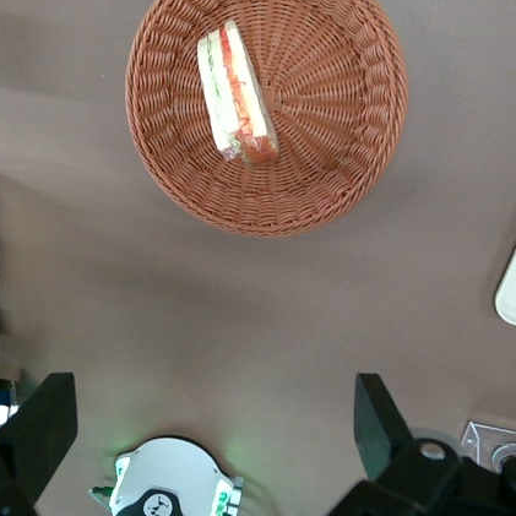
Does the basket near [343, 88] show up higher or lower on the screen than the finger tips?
higher
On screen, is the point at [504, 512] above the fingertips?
no
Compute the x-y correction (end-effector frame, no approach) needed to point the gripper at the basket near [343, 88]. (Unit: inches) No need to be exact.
right 4, up 6
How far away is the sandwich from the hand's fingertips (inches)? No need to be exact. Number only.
13
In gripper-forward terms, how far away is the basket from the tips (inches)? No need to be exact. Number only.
15
